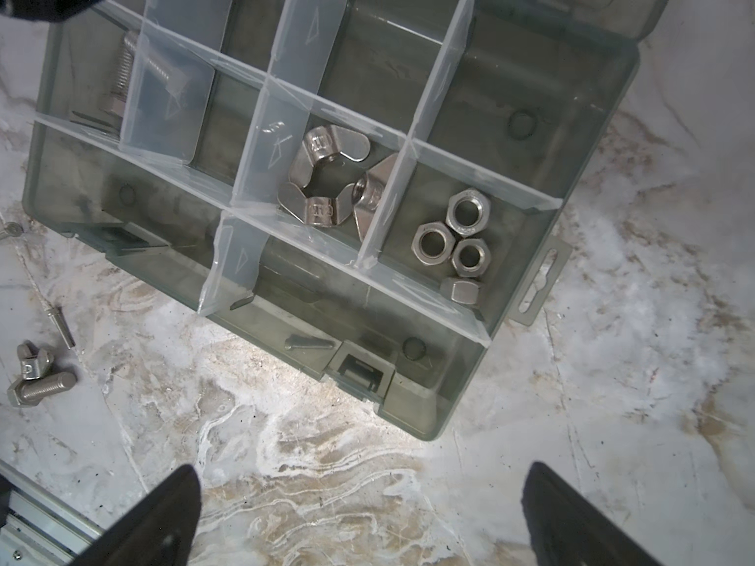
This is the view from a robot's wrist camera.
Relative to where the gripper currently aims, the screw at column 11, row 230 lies 29 centimeters left and 1 centimeter up.
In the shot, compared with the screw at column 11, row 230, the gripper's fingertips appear lower.
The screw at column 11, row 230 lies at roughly 28 centimeters from the camera.
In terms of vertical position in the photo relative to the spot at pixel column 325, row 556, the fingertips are further up.
